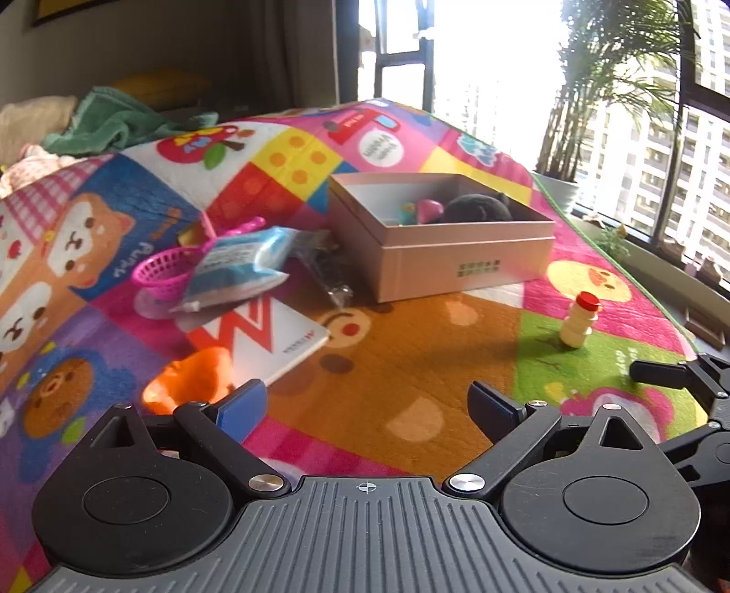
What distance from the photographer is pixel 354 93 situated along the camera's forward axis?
1.03m

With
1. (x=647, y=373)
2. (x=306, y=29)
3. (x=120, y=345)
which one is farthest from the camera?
(x=306, y=29)

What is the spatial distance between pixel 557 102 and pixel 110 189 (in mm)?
1964

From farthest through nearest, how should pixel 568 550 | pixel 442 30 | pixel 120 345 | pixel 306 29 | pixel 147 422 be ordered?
1. pixel 442 30
2. pixel 306 29
3. pixel 120 345
4. pixel 147 422
5. pixel 568 550

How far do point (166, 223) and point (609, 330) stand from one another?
1.708ft

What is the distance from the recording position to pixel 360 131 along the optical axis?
503 mm

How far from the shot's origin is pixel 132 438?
0.07 metres

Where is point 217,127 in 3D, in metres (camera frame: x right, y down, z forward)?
(-0.235, -0.276, 0.452)

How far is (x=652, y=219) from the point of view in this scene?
1.43m

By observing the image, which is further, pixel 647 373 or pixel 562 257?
pixel 562 257

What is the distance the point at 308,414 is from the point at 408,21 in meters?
3.26

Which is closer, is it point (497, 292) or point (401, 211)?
point (497, 292)

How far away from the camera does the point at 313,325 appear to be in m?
0.25

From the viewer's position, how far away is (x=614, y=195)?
1604 millimetres

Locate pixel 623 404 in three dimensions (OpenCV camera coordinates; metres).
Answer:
(0.188, 0.075, 0.190)

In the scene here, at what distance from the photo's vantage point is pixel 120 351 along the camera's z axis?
0.22 metres

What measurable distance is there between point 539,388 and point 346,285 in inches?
6.65

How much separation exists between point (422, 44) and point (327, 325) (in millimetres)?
2920

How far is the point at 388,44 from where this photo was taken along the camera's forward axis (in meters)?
2.59

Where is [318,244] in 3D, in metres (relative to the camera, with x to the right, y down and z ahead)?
(-0.051, -0.060, 0.352)

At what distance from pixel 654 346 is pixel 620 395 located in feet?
0.34

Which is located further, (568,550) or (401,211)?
(401,211)

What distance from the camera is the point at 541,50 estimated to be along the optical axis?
155.4cm
